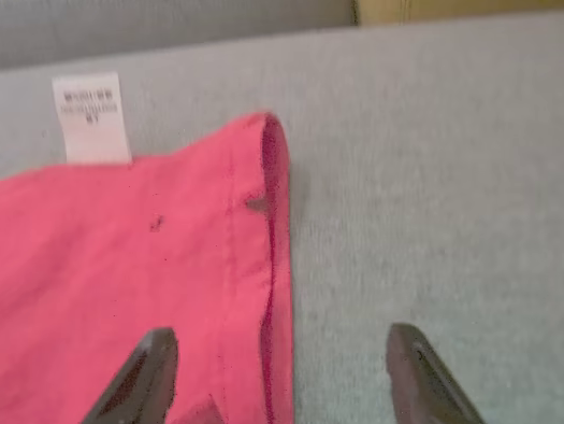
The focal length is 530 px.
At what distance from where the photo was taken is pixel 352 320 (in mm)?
162

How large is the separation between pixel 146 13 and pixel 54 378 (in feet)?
1.122

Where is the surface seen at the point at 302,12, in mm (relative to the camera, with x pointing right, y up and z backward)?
(16, 157, -455)

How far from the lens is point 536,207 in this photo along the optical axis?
0.187 metres

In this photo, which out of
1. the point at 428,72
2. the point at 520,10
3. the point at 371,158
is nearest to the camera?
the point at 371,158

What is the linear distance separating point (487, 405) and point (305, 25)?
379mm

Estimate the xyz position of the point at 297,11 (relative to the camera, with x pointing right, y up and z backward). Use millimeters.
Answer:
(12, 157, -454)

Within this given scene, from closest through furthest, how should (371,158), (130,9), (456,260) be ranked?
(456,260) < (371,158) < (130,9)

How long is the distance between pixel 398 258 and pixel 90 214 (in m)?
0.111

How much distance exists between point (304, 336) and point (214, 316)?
2.9cm

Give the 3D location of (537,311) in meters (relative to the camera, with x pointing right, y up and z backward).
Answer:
(0.078, -0.030, -0.159)

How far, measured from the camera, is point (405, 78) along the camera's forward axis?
248 mm

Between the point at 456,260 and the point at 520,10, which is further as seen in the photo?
the point at 520,10

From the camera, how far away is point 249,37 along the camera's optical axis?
17.54 inches

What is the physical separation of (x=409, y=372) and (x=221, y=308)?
0.087 m

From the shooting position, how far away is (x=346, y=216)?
7.49 inches

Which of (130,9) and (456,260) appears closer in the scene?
(456,260)

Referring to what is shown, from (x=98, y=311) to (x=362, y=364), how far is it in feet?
0.285

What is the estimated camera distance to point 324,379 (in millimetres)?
149

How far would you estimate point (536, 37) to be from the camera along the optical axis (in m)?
0.268

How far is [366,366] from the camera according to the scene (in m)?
0.151

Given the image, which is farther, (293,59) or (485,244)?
(293,59)

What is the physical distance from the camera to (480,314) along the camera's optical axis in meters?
0.159
